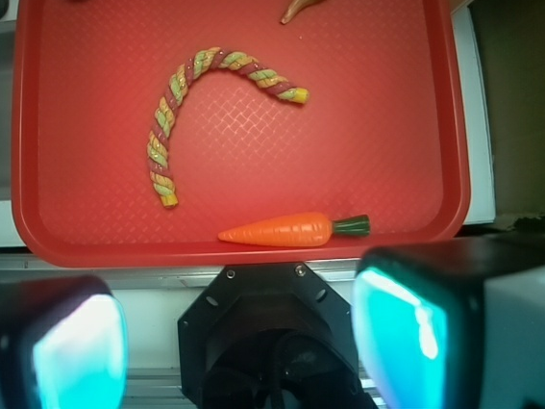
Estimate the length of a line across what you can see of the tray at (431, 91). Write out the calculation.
True size ≈ 41.1 cm
Opposite edges: (13, 107), (460, 107)
Size in pixels = 460 - 13 = 447 px
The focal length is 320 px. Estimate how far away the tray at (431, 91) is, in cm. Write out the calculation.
Depth = focal length * true size / size in pixels = 320 * 41.1 / 447 = 29.4 cm
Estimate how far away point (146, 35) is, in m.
0.297
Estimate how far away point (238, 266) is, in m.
0.271
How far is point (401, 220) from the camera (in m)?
0.287
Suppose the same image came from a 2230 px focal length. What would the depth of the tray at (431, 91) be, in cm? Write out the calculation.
Depth = focal length * true size / size in pixels = 2230 * 41.1 / 447 = 205.0 cm
